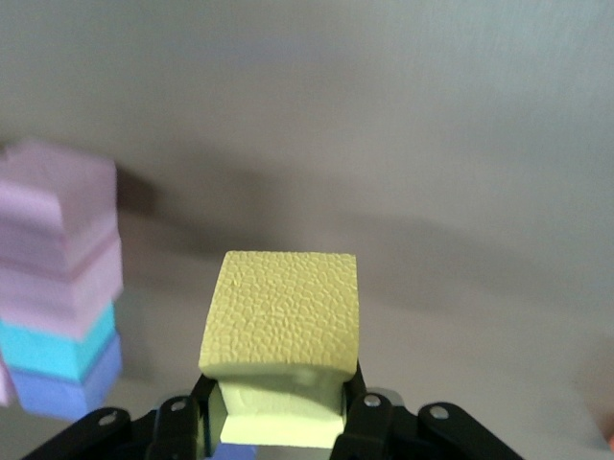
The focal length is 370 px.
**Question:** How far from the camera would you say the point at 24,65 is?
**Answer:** about 23.3 cm

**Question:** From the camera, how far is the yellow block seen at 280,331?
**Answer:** about 13.6 cm

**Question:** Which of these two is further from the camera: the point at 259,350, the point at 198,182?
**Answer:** the point at 198,182

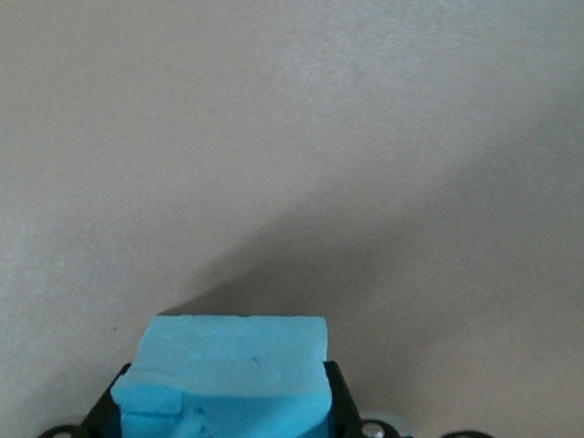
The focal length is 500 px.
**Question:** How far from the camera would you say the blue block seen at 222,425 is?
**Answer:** about 12.5 cm

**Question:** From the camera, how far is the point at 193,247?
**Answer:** about 17.8 cm

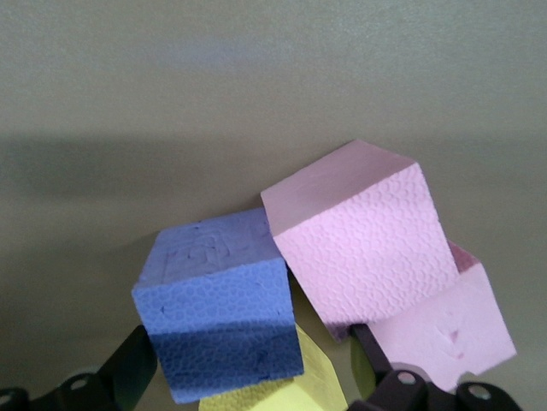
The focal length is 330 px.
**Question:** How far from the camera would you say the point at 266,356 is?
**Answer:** about 13.8 cm

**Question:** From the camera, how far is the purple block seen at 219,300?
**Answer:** about 12.7 cm

